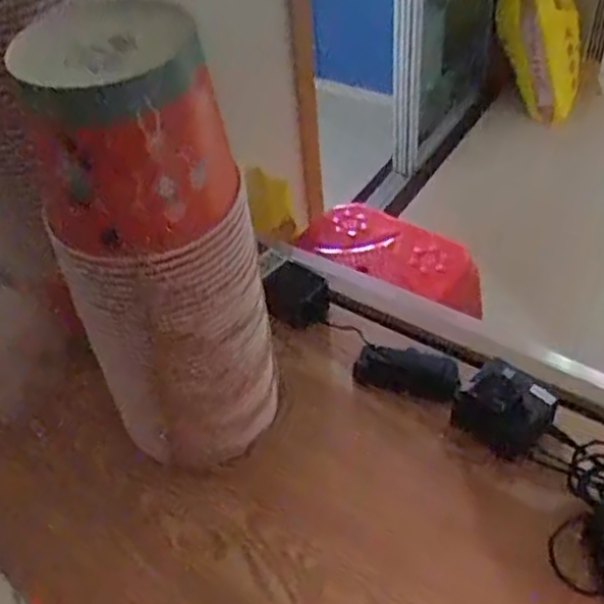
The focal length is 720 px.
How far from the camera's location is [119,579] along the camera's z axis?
2.157 feet

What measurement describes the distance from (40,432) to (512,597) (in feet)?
1.582

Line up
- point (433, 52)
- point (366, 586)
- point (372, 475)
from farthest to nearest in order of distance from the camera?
point (433, 52), point (372, 475), point (366, 586)

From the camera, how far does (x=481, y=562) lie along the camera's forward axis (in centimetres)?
66.4

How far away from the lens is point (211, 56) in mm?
1547

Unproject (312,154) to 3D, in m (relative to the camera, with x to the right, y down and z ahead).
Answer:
(0.024, -0.347, 1.690)

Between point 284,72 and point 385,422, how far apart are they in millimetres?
995

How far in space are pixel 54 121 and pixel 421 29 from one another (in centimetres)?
186.6

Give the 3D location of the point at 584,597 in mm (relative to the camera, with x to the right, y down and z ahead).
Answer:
(239, 250, 619)

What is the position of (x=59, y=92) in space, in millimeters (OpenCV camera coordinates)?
(-156, -135, 461)

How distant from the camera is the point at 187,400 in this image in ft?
2.130

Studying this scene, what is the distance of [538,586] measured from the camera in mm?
642

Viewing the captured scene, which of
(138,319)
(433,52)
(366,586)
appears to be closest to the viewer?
(138,319)

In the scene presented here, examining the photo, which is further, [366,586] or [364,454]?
[364,454]

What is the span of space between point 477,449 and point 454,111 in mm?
1717

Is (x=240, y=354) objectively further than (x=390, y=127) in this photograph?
No

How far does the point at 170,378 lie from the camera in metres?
0.629

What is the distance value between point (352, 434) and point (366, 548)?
0.121 m

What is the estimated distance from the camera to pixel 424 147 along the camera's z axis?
243.4 centimetres

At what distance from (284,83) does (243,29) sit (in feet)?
0.530

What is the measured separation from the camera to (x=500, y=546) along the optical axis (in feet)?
2.196

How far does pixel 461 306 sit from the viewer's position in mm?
1217

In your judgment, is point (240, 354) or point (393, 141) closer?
point (240, 354)
